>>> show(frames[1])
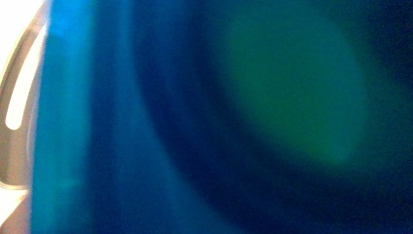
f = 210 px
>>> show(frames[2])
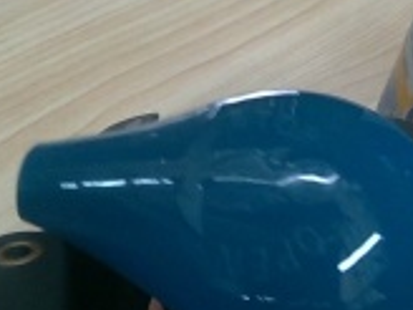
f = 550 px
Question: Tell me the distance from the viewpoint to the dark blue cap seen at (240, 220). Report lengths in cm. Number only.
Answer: 6.6

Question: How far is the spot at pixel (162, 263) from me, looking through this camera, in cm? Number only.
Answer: 6.9

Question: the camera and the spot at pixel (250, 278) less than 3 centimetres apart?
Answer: nope

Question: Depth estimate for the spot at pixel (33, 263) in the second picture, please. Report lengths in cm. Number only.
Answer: 7.3

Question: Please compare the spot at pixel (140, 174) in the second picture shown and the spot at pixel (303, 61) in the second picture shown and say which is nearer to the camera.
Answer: spot at pixel (140, 174) in the second picture shown

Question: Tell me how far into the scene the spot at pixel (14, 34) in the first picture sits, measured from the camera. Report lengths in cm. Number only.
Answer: 19.7

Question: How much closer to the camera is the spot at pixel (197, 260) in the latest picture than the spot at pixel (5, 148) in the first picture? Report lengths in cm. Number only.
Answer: 9.8

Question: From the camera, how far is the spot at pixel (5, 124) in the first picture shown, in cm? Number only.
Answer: 16.4

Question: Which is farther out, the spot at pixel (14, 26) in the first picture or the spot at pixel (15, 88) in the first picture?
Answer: spot at pixel (14, 26) in the first picture

